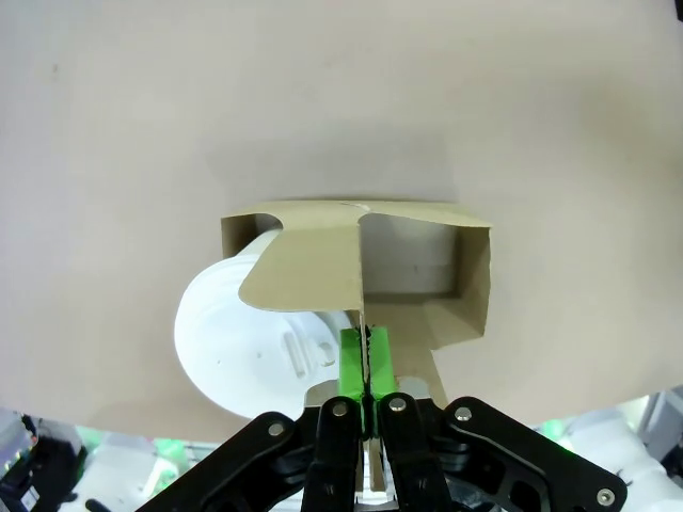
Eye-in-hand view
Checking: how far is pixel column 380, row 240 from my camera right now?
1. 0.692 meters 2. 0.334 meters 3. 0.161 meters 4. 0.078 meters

2

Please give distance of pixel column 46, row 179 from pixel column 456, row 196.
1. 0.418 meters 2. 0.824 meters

1

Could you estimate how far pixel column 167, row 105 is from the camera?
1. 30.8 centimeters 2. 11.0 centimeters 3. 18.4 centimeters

1

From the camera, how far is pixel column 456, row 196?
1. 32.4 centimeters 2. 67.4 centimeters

1

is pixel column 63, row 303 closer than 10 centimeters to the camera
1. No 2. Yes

1

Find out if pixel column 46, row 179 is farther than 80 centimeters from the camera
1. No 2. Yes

1

